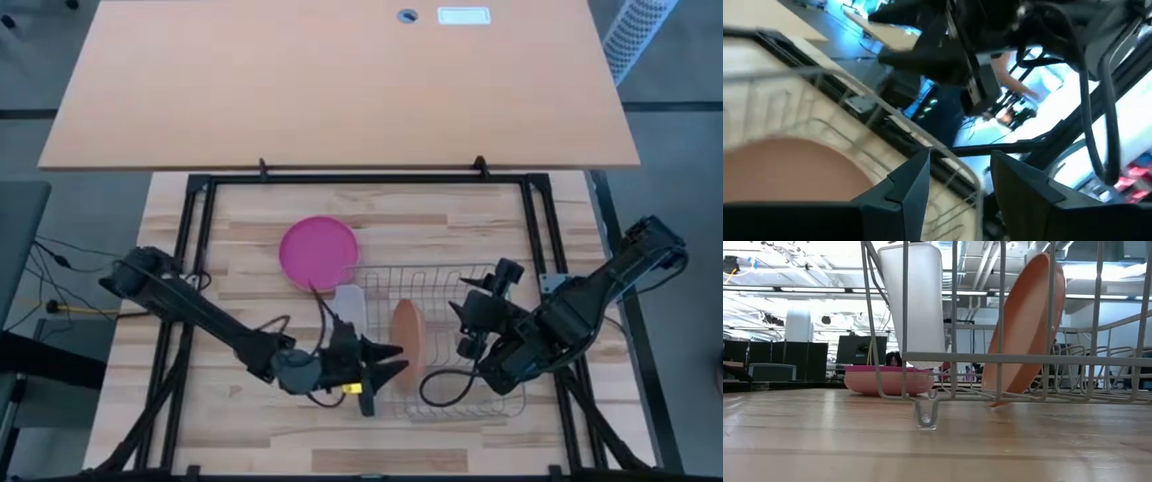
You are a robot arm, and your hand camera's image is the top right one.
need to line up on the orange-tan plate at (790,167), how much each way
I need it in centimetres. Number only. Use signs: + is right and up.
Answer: (-12.7, -3.5)
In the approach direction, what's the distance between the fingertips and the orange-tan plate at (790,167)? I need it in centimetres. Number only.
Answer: 4.9
